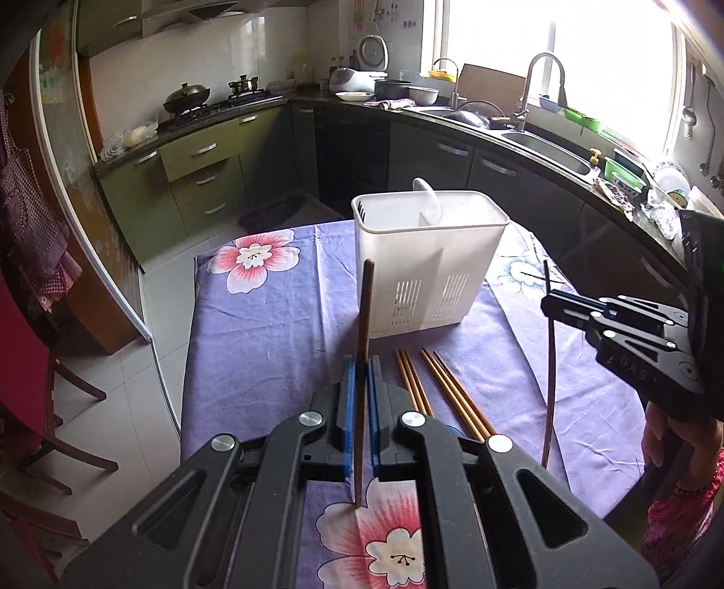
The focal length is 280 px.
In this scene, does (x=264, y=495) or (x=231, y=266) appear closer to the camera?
(x=264, y=495)

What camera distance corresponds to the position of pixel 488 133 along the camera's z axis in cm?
79.2

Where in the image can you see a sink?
(543, 145)

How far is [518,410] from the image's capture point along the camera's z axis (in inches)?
10.48

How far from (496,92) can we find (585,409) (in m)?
1.417

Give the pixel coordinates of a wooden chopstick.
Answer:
(363, 326)

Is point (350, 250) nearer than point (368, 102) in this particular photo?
Yes

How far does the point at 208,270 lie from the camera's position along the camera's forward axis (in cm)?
42.8

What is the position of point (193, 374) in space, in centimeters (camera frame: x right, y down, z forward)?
(-21.0, 9.8, 29.7)

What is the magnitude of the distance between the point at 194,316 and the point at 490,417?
0.420m

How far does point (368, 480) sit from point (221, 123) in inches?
66.95

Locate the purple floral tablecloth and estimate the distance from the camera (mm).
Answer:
(254, 354), 321 mm

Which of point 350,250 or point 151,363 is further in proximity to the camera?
point 151,363

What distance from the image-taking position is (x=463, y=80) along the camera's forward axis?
107.5 cm

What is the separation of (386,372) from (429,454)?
0.249 metres

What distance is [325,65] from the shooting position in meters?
1.601

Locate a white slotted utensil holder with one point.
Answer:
[429,267]

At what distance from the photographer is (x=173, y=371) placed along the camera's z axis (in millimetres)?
1053

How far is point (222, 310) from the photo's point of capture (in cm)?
36.7

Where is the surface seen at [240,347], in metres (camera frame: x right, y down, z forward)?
(-0.151, 0.064, 0.326)

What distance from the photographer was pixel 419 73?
1242mm

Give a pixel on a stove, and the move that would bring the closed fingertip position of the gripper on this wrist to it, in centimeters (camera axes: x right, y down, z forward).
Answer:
(203, 104), offset (-106.4, -134.8, 120.9)
